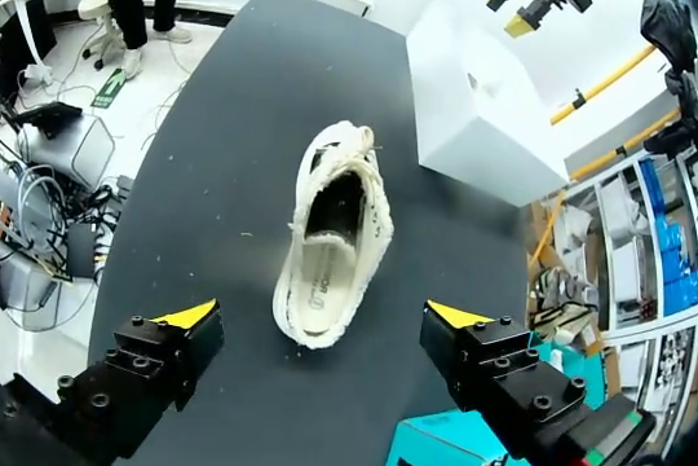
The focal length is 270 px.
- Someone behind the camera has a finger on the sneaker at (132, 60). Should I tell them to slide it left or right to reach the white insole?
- right
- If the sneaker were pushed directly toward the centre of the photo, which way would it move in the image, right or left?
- right
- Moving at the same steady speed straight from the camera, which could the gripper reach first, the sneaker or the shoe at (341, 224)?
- the shoe
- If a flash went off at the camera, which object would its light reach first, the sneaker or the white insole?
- the white insole
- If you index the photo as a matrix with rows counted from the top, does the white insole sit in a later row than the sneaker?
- yes
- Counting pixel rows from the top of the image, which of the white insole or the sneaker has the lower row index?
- the sneaker
